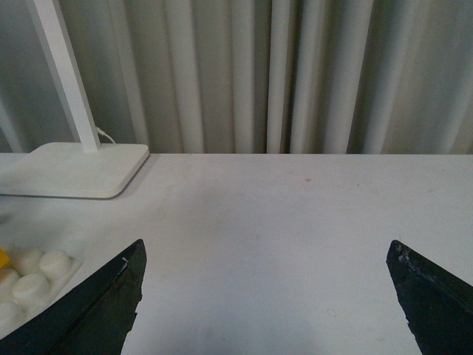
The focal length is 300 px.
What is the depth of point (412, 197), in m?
0.43
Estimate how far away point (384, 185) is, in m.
0.46
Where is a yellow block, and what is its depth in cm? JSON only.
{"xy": [4, 258], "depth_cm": 26.6}
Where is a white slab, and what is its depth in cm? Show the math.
Location: (58, 169)
Opposite edges: (7, 168), (136, 171)
Size in pixels = sqrt((136 - 7)^2 + (171 - 168)^2) = 129 px
Actual size ≈ 23.2 cm
Depth = focal length * actual size / size in pixels = 300 * 23.2 / 129 = 54.0 cm
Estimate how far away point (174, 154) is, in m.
0.58
